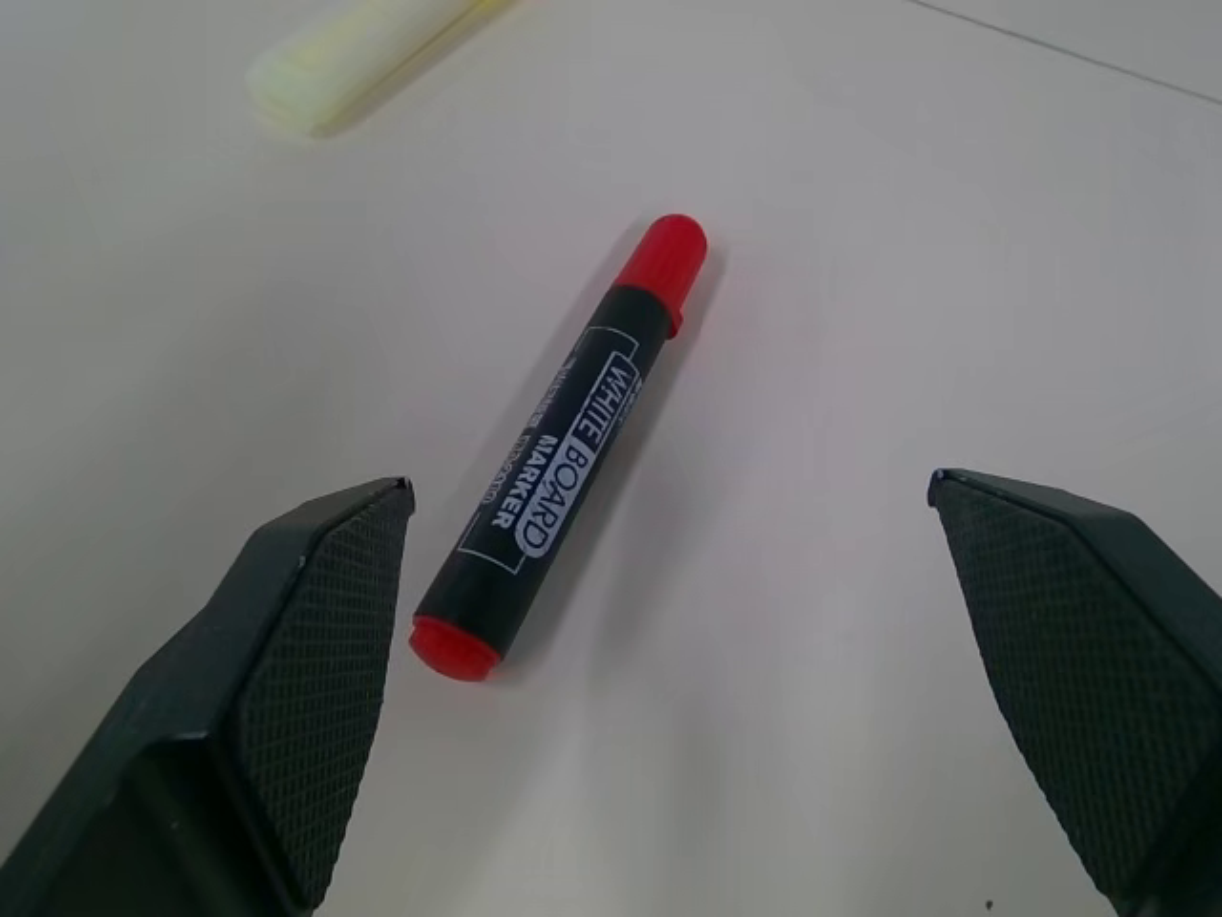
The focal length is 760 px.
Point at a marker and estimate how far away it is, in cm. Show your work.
Position in the image: (564, 469)
Edge pixels: (527, 425), (599, 464)
Size in the image = sqrt((599 - 527)**2 + (464 - 425)**2) = 82 px
Actual size ~ 1.8 cm
Distance = focal length * actual size / size in the image = 760 * 1.8 / 82 = 16.7 cm
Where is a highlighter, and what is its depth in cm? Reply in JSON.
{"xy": [373, 46], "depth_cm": 23.6}
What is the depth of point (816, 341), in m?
0.20
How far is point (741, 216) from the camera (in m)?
0.22
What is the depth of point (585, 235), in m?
0.21
